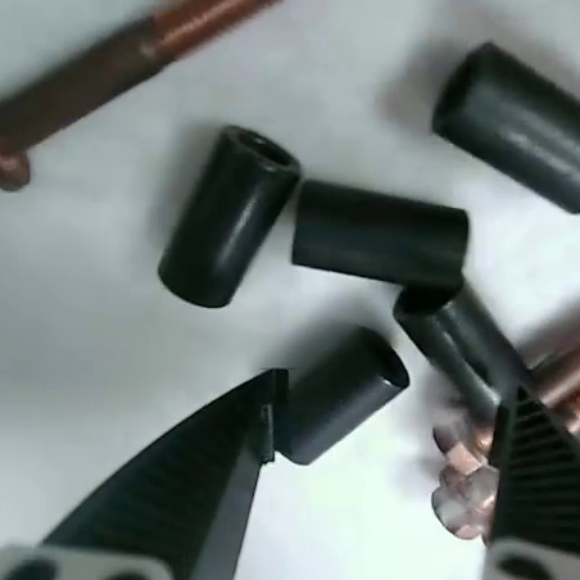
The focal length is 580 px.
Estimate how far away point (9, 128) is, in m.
0.110
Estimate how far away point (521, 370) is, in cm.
12.9
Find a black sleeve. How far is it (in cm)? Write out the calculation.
Position in the image: (341, 392)
Edges: (275, 436), (390, 346)
Apparent size = √((390 − 275)² + (436 − 346)²) = 146 px
Real size ≈ 3.4 cm
Depth = focal length × real size / apparent size = 580 × 3.4 / 146 = 13.5 cm
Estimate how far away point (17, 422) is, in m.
0.155
